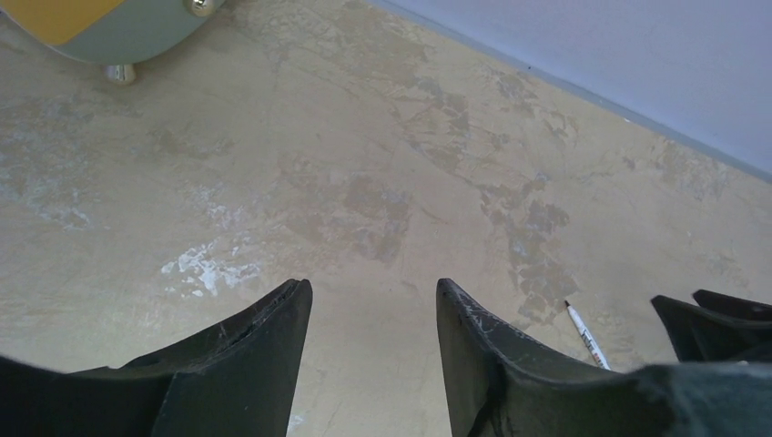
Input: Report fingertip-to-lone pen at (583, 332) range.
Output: 39.8 centimetres
